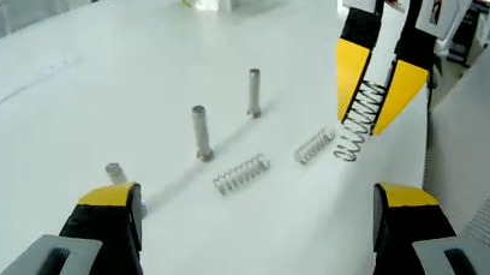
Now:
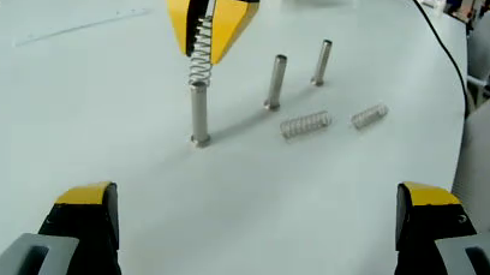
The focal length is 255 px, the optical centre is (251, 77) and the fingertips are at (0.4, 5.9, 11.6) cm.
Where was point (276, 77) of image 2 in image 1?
[200, 128]
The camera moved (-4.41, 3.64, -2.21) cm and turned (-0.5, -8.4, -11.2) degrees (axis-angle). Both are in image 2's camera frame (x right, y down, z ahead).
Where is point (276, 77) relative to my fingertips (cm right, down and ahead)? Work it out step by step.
Same point in image 1: (200, 128)
Lens distortion: small
With the camera's turn undone = (200, 128) rotated by (0.5, 8.4, 11.2) degrees = (229, 118)
Parallax in x = 229 - 276 = -47 px
Pixels from centre = 229 - 251 = -22 px
Depth = (focal length × move right - pixels from centre × move ahead) / parallax = (255 × (-4.41) - (-22) × (-2.21)) / (-47) = (-1124.55 - 48.62) / (-47) = -1173.17 / (-47) = 25.0 cm
Right of the camera = (x - centre x) × depth / focal length = (276 - 251) × 25.0 / 255 = 2.5 cm
Down from the camera = (y - centre y) × depth / focal length = (77 - 77) × 25.0 / 255 = 0.0 cm
From the fingertips = (right, down, depth) - fingertips = (2.5, 0.0, 25.0) - (0.4, 5.9, 11.6) = (2.1, -5.9, 13.4) cm
Between the fingers? no
